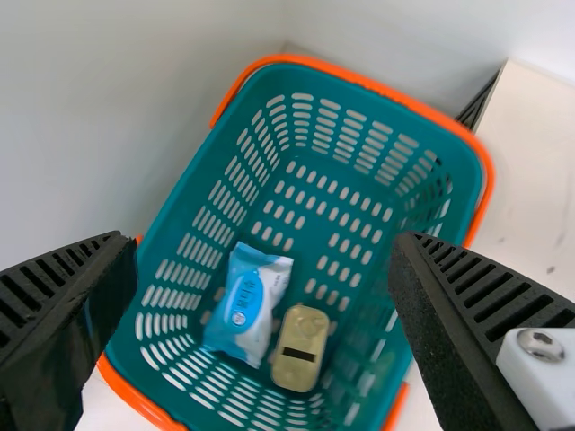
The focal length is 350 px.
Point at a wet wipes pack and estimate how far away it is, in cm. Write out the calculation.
Pixel: (238, 329)
Endpoints: (230, 354), (264, 254)
Size in the image = sqrt((264 - 230)**2 + (354 - 254)**2) = 106 px
Real size ~ 13.7 cm
Depth = focal length * real size / size in the image = 350 * 13.7 / 106 = 45.2 cm
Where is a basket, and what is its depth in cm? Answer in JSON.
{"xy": [318, 163], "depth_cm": 54.5}
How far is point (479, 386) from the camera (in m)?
0.062
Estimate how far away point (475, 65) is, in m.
0.451
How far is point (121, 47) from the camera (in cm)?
31.1
